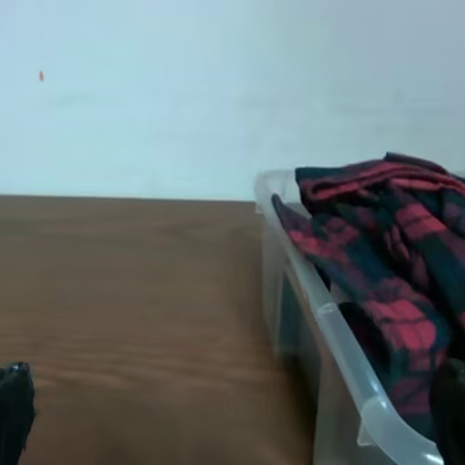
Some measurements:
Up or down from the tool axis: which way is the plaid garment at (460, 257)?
Down
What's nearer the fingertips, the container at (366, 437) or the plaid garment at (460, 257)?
The container
